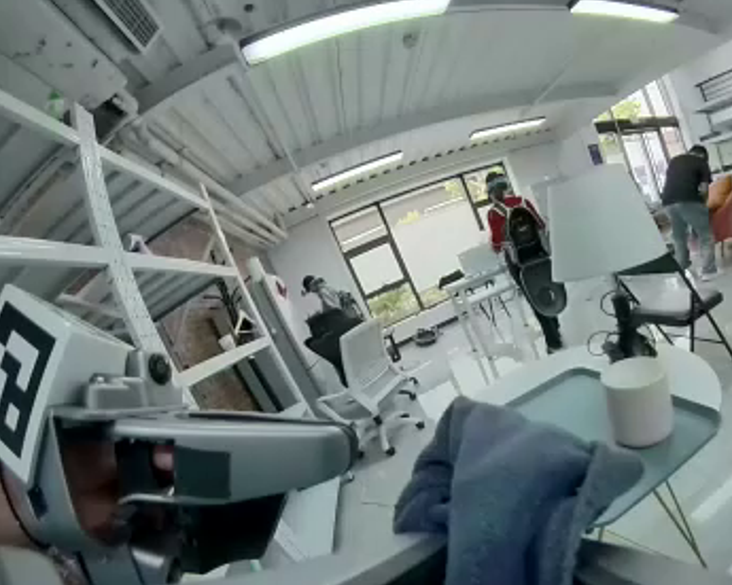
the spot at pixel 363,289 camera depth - 541 cm
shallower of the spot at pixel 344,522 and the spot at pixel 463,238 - The spot at pixel 344,522
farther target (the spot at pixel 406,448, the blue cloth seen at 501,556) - The spot at pixel 406,448
